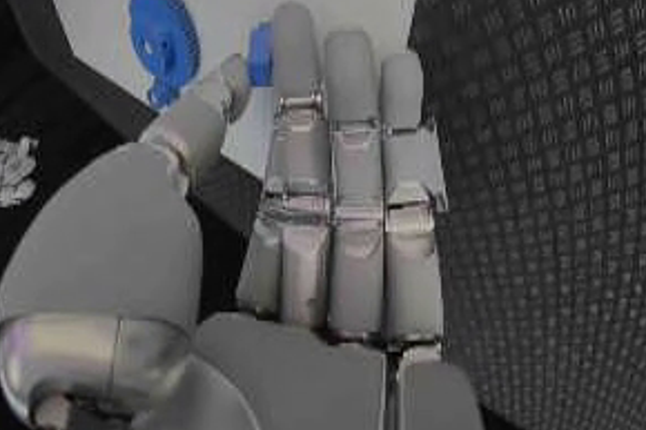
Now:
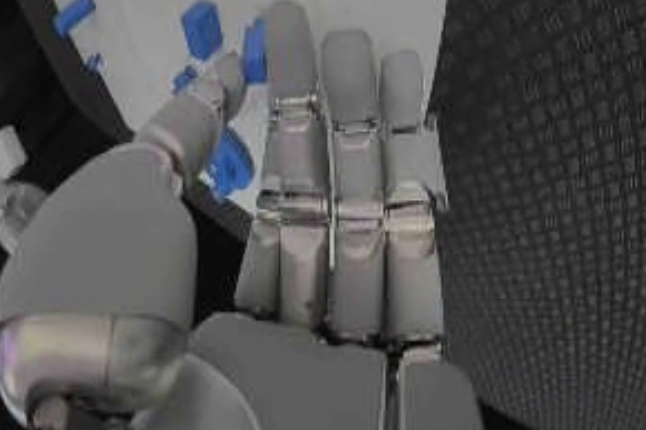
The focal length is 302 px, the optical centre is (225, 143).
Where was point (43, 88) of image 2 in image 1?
[8, 44]
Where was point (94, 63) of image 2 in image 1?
out of view
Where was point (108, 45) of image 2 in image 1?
out of view
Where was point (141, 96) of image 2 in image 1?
out of view
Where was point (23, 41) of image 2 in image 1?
out of view
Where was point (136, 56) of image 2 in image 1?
out of view
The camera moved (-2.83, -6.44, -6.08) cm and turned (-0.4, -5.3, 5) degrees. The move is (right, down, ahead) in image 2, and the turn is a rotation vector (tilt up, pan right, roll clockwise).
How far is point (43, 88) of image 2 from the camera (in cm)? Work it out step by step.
In image 1: (8, 44)
Lens distortion: too large to triangulate
Estimated depth ≈ 115.6 cm
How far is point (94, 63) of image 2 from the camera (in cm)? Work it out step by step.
In image 1: out of view, so can't triangulate
Estimated depth ≈ 30.7 cm
